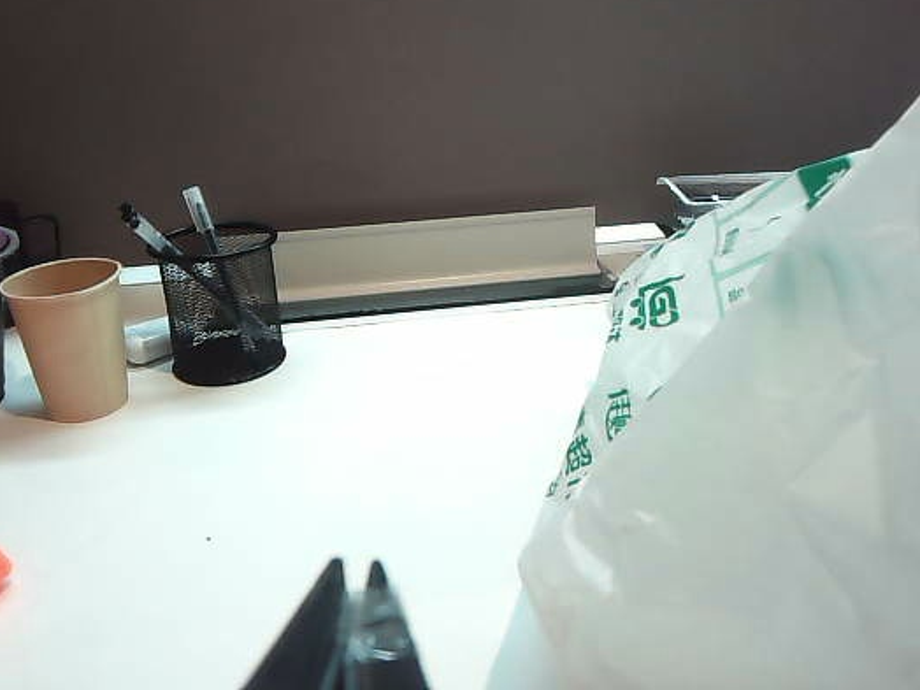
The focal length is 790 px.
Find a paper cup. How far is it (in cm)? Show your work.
Position in the image: (64, 339)
Edge pixels: (58, 261), (69, 422)
Size in pixels = sqrt((69 - 58)**2 + (422 - 261)**2) = 161 px
Physical size ~ 11.0 cm
Depth = focal length * physical size / size in pixels = 790 * 11.0 / 161 = 54.0 cm
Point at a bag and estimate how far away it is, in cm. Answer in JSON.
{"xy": [768, 445], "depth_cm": 24.0}
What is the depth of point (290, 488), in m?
0.45
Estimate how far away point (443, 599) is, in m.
0.36
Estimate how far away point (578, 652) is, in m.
0.22
